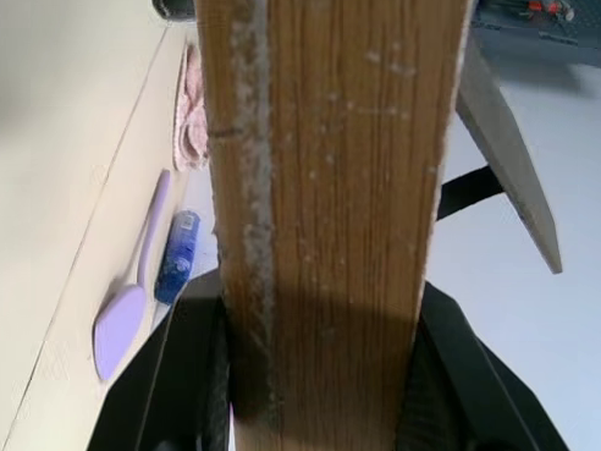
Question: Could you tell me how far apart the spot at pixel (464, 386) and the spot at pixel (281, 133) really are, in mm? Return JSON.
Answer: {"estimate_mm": 39}

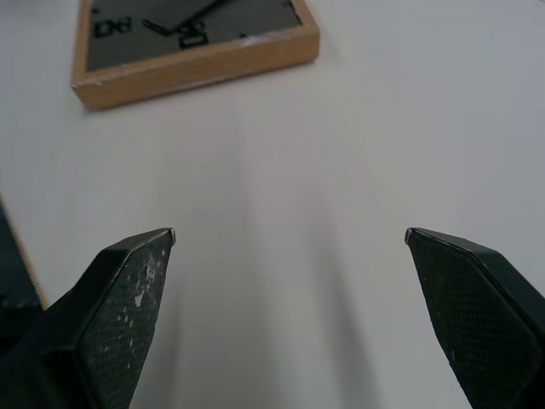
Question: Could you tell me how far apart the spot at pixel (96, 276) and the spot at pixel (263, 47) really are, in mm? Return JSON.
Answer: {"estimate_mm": 175}

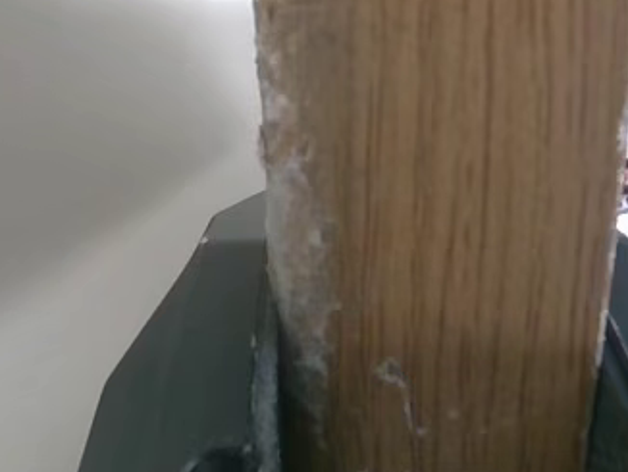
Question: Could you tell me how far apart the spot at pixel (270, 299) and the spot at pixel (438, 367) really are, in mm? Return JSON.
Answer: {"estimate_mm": 15}

